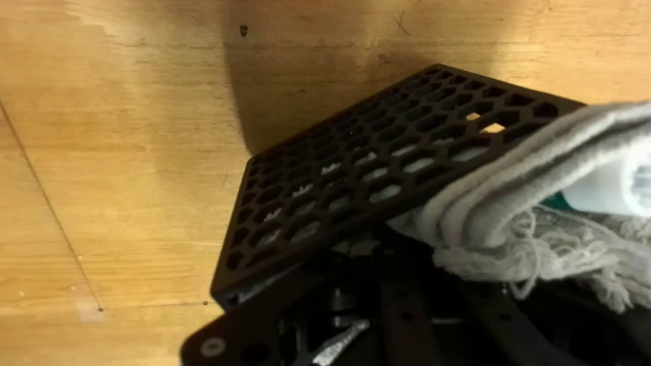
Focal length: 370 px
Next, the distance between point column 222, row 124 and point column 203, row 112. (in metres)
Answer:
0.014 m.
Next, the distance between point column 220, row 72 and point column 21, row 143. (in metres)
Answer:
0.135 m.
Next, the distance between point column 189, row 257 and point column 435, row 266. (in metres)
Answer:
0.239 m.
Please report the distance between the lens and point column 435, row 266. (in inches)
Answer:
4.4 in.
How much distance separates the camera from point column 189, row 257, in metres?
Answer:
0.300 m.
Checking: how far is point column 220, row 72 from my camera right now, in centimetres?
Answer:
22.1 cm.
